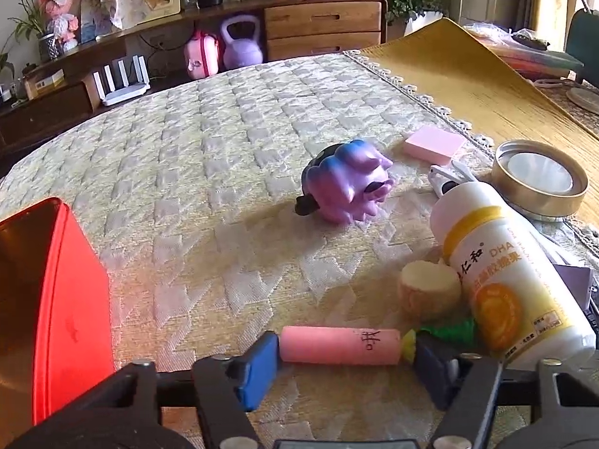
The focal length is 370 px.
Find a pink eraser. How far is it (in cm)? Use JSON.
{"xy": [319, 345], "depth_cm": 15.3}
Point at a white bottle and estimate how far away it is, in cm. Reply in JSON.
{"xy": [529, 319], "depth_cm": 12.8}
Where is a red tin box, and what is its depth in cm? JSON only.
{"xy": [48, 330], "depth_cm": 10.3}
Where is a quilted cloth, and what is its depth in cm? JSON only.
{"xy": [181, 183], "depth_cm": 26.7}
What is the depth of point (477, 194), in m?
0.178
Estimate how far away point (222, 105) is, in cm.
37.5
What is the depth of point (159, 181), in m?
0.271
